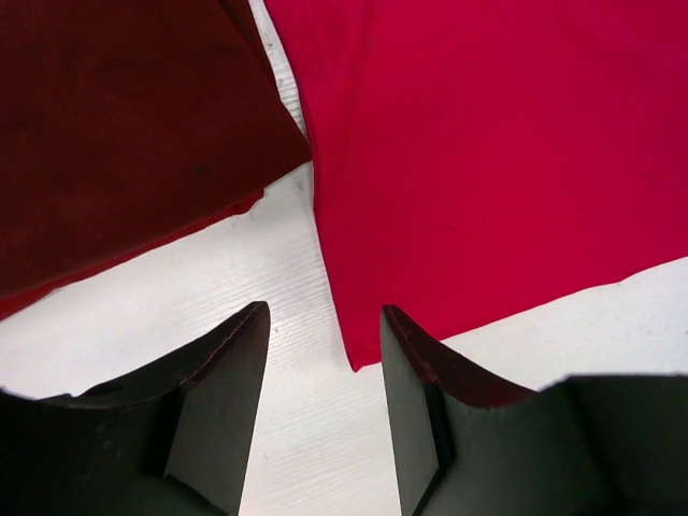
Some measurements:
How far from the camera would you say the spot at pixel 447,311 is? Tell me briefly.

Roughly 30.8 centimeters from the viewpoint.

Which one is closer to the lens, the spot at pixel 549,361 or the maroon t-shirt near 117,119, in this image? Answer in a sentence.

The maroon t-shirt near 117,119 sits closer.

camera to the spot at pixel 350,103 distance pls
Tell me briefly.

Somewhere near 26.1 centimeters.

